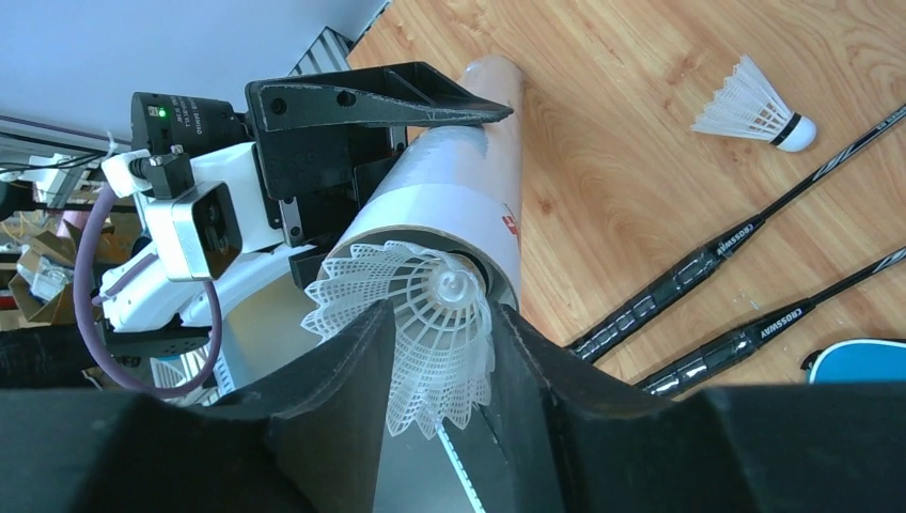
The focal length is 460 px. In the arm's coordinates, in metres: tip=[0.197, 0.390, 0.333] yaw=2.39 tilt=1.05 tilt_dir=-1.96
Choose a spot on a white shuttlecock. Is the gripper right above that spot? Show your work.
White shuttlecock: at (433, 321)
Going straight down, the gripper lands at: (437, 308)
Offset right in the image: about -0.002 m
Offset up in the image: about -0.005 m
Image right, in the arm's axes = (cos(yaw), sin(yaw)) = (cos(2.39), sin(2.39)) = (-0.731, 0.683)
Image up, in the arm's axes = (-sin(yaw), cos(yaw)) = (-0.683, -0.731)
Move = offset right * image right + offset up * image up = -0.002 * (-0.731, 0.683) + (-0.005) * (-0.683, -0.731) = (0.005, 0.002) m
Goal = tip + move = (0.197, 0.390) + (0.005, 0.002) = (0.202, 0.392) m
Distance to move = sqrt(0.005^2 + 0.002^2) = 0.005 m
Lined up (within 0.02 m)? 0.005 < 0.02, so yes
